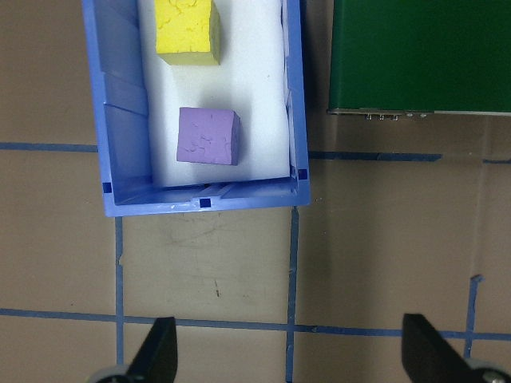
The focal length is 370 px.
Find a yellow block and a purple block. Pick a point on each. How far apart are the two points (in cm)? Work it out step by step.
Yellow block: pixel (188, 31), depth ≈ 38.2 cm
Purple block: pixel (208, 135), depth ≈ 39.2 cm
Difference across the image ≈ 10.8 cm
Depth difference = 39.2 − 38.2 = 1.0 cm
Straight-line distance = √(difference across the image² + depth difference²) = √(10.8² + 1.0²) = 10.8 cm
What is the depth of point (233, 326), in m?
0.513
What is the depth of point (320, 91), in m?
0.470
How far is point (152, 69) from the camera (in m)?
0.444
